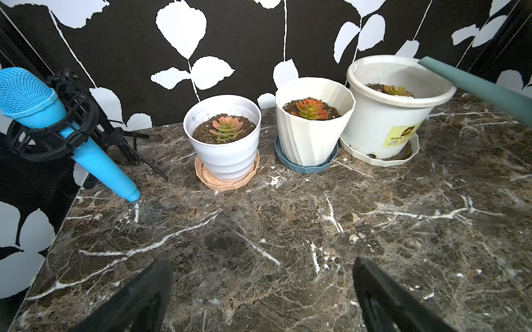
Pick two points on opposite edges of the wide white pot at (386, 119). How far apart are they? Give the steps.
Physical size: about 16.1 cm
Edges: (349, 66), (416, 129)
Apparent size = sqrt((416 - 349)^2 + (129 - 66)^2) = 92 px
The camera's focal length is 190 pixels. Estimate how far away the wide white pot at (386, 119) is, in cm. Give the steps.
Distance = focal length * physical size / apparent size = 190 * 16.1 / 92 = 33.3 cm
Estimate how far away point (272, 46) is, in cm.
46.0
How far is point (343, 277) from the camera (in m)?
0.262
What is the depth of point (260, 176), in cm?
38.4
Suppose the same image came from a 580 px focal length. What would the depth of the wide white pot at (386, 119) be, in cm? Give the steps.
Distance = focal length * physical size / apparent size = 580 * 16.1 / 92 = 101.5 cm
